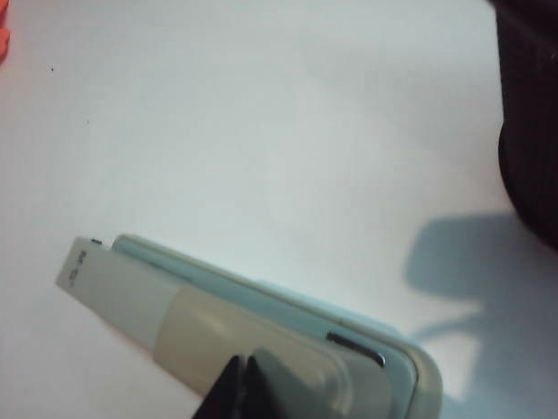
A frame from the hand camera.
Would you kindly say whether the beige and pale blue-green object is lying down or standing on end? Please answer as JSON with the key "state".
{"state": "lying down"}

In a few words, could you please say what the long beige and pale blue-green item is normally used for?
Fastening sheets of paper together

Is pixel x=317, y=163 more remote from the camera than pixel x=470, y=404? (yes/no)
yes

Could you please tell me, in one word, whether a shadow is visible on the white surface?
Yes

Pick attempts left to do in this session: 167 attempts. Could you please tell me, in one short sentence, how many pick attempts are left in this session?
There are 167 pick attempts left.

